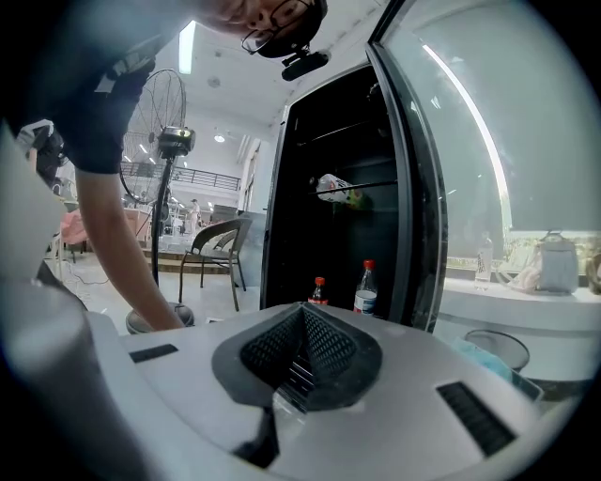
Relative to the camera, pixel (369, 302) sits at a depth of 0.369 meters.
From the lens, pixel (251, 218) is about 1.521 meters away.
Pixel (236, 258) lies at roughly 1.161 meters from the camera.
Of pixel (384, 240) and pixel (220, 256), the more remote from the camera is pixel (220, 256).
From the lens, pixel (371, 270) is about 0.394 meters away.
